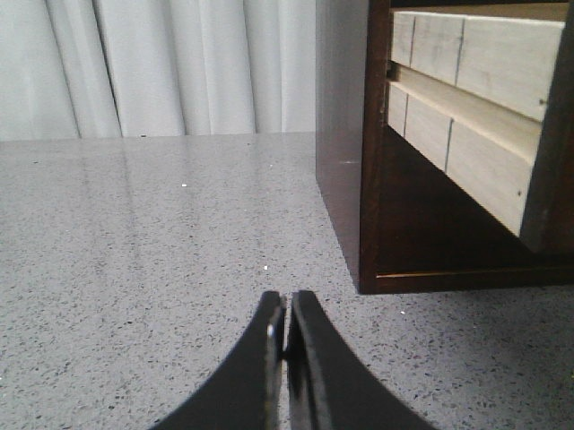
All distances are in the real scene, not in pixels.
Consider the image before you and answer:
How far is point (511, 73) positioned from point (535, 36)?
0.046ft

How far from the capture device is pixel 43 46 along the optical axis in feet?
2.264

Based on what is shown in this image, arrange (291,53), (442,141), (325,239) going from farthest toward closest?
(291,53) → (325,239) → (442,141)

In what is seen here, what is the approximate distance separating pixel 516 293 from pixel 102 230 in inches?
13.45

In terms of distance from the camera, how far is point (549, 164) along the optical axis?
0.389ft

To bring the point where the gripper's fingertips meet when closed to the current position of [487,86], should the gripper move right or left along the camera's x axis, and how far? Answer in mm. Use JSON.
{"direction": "right", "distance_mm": 66}

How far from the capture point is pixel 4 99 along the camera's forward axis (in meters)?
0.726

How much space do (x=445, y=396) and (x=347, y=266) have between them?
126 millimetres

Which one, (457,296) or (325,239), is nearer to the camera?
(457,296)

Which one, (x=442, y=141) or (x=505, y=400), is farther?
(x=505, y=400)

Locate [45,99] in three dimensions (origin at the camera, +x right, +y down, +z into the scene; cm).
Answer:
(-39.4, -15.8, 72.6)

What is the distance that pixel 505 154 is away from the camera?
0.138m

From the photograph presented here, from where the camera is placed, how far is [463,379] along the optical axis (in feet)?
0.743

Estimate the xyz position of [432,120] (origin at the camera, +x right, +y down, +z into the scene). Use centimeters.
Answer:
(6.3, -3.3, 19.2)

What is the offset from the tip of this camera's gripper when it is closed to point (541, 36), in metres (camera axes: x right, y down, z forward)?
(0.067, -0.075, 0.001)

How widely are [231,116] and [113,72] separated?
19.7cm

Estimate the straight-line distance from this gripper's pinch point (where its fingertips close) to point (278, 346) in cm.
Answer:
3.0

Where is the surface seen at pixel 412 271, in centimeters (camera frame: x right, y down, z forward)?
(8.3, 5.0, 29.4)

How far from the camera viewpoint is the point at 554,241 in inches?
4.90

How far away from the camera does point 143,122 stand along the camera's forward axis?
0.742m

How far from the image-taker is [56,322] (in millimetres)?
282

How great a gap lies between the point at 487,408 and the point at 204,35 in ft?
2.070

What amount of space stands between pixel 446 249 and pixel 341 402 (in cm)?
24.1

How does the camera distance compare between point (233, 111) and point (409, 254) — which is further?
point (233, 111)

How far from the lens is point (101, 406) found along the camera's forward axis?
21.7cm

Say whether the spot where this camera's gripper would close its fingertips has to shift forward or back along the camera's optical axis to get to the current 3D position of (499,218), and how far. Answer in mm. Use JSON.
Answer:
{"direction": "forward", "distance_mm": 28}

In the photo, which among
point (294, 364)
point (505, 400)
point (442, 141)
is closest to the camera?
point (294, 364)
